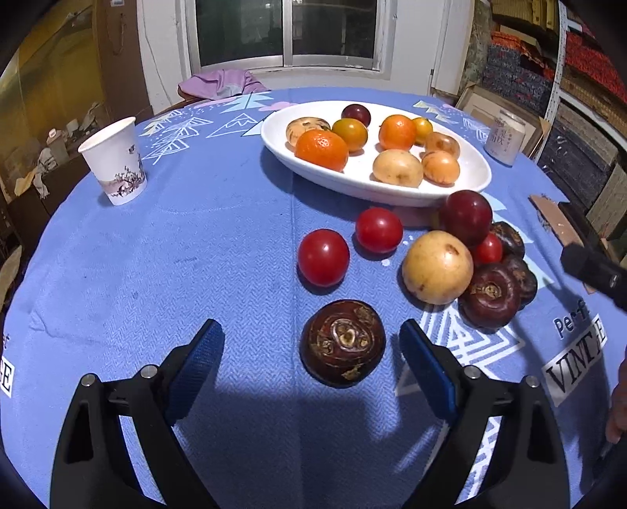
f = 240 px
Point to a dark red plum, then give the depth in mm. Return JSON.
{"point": [465, 216], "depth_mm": 125}
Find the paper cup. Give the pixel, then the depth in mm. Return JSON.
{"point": [114, 166], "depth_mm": 172}
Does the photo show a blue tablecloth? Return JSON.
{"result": true}
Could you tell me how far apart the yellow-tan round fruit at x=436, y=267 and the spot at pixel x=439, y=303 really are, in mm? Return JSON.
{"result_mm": 24}
